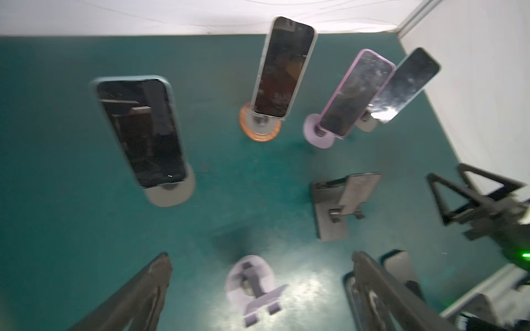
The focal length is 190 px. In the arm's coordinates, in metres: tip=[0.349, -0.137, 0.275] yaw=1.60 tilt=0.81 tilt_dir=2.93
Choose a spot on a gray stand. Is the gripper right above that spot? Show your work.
Gray stand: at (170, 194)
Spot straight below the gripper: (224, 237)
Gap right in the image ≈ -0.100 m
Gap up in the image ≈ 0.069 m
Image right, in the arm's axes = (cos(yaw), sin(yaw)) = (cos(1.60), sin(1.60)) = (-0.029, 1.000)
Image up, in the arm's axes = (-sin(yaw), cos(yaw)) = (-1.000, -0.029)
Move = gap right * image right + gap up * image up = -0.100 * (-0.029, 1.000) + 0.069 * (-1.000, -0.029) = (-0.066, -0.102) m
New position = tip + move = (0.349, -0.137) + (-0.066, -0.102) = (0.283, -0.239) m
Distance to move = sqrt((-0.066)^2 + (-0.102)^2) = 0.121 m
Lined up (within 0.02 m)? 0.121 >= 0.02, so no
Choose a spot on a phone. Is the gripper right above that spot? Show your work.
Phone: at (291, 37)
Spot straight below the gripper: (224, 237)
Gap right in the image ≈ 0.072 m
Gap up in the image ≈ 0.266 m
Image right, in the arm's axes = (cos(yaw), sin(yaw)) = (cos(1.60), sin(1.60)) = (-0.029, 1.000)
Image up, in the arm's axes = (-sin(yaw), cos(yaw)) = (-1.000, -0.029)
Move = gap right * image right + gap up * image up = 0.072 * (-0.029, 1.000) + 0.266 * (-1.000, -0.029) = (-0.268, 0.064) m
New position = tip + move = (0.349, -0.137) + (-0.268, 0.064) = (0.081, -0.073) m
Distance to move = sqrt((-0.268)^2 + 0.064^2) = 0.276 m
Lined up (within 0.02 m)? 0.276 >= 0.02, so no
